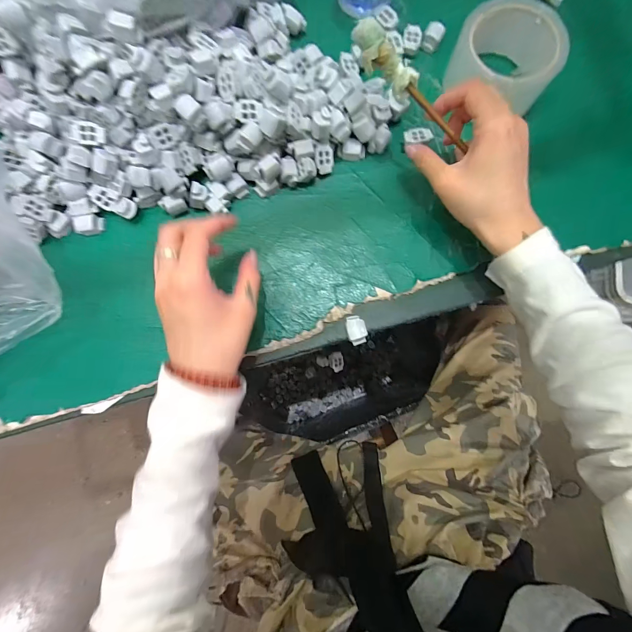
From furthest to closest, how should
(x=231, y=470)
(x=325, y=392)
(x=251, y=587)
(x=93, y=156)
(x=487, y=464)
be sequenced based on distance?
(x=325, y=392)
(x=231, y=470)
(x=487, y=464)
(x=251, y=587)
(x=93, y=156)

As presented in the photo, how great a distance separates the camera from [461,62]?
30.7 centimetres

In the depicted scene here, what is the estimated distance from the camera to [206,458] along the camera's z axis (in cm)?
24.4

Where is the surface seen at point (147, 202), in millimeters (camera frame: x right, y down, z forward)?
(-168, -113, 316)

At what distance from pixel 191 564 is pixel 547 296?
349mm

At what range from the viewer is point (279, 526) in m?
0.447

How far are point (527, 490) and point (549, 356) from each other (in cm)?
28.8

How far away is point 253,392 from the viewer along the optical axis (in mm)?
1020

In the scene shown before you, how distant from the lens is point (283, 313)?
1.011 feet

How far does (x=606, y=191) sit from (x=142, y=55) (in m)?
0.487

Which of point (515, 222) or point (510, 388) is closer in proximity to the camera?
point (515, 222)

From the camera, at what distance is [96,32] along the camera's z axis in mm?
278

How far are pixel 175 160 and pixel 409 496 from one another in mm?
483

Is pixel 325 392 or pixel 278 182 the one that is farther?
pixel 325 392

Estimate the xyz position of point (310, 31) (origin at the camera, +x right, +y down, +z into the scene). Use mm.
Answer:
(-6, -328, 367)

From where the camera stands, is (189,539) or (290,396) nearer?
(189,539)

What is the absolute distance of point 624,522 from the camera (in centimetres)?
22.3

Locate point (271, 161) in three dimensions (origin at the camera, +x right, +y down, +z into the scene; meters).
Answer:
(-0.042, -0.145, 0.299)

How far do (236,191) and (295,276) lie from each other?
103 millimetres

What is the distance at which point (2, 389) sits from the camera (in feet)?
1.030

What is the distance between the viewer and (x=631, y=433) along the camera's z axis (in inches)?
9.13

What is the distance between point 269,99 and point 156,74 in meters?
0.097

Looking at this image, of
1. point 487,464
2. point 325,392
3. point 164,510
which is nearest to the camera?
point 164,510
